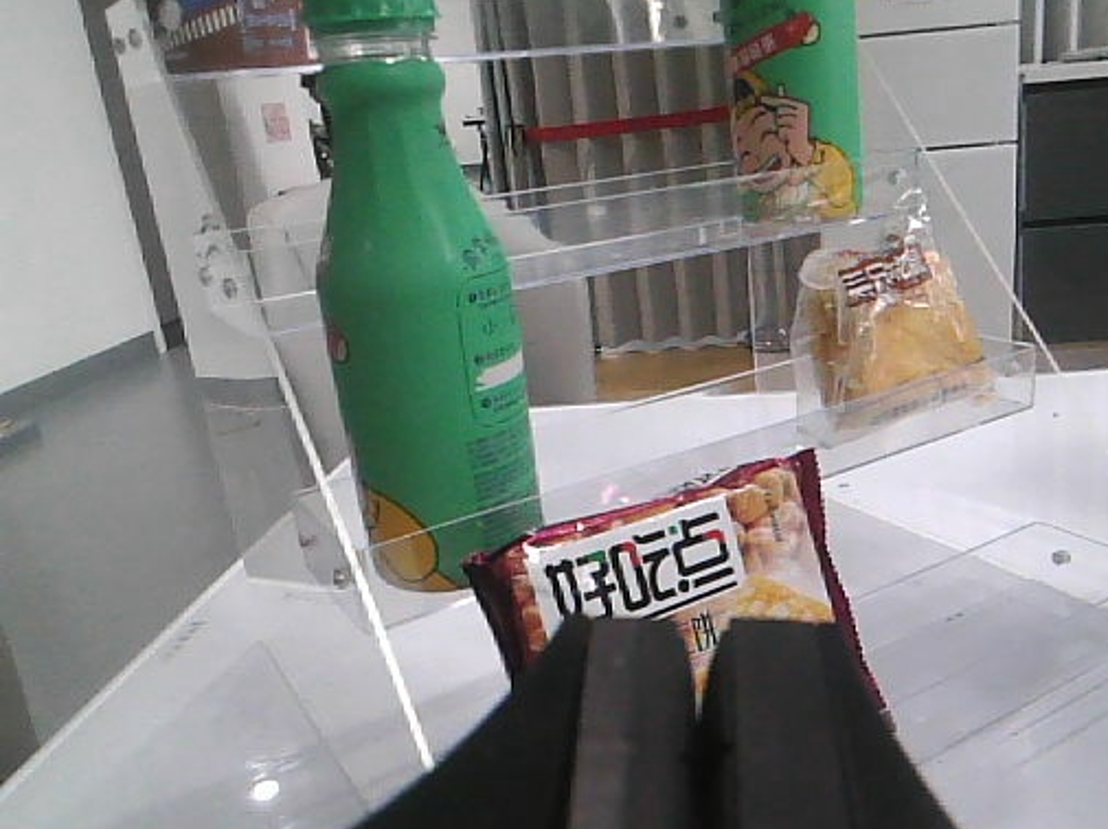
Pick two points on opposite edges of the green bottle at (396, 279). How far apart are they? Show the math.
Real size: about 6.4 cm
Endpoints: (319, 294), (505, 260)
Size in the image = sqrt((505 - 319)^2 + (294 - 260)^2) = 189 px
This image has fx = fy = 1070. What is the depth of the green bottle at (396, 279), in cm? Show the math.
Distance = focal length * real size / size in the image = 1070 * 6.4 / 189 = 36.2 cm
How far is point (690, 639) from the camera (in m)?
0.380
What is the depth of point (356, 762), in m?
0.474
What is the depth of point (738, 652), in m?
0.105
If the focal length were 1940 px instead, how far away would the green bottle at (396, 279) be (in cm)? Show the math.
Distance = focal length * real size / size in the image = 1940 * 6.4 / 189 = 65.7 cm
